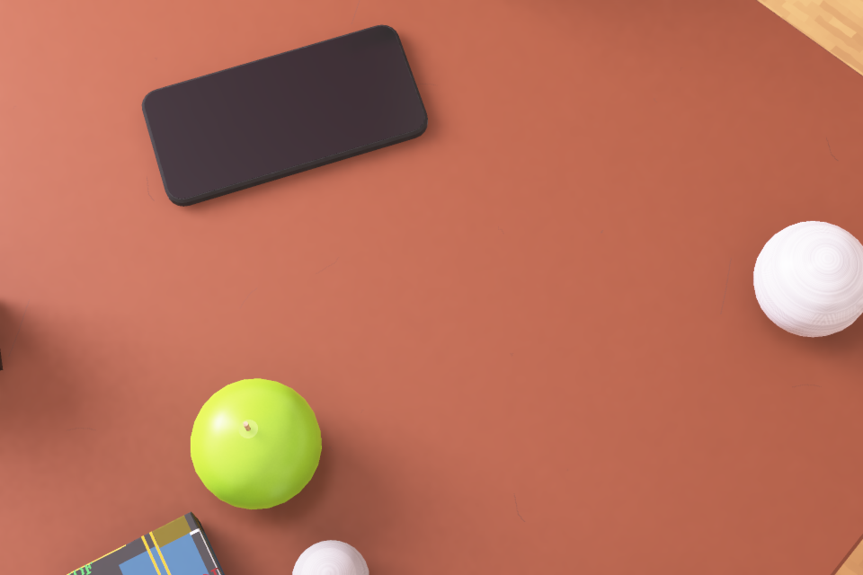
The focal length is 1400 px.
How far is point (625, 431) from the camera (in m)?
0.76
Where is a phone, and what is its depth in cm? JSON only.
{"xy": [283, 115], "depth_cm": 82.2}
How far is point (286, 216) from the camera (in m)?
0.81
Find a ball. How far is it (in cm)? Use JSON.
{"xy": [811, 278], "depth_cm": 72.9}
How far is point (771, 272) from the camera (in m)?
0.74
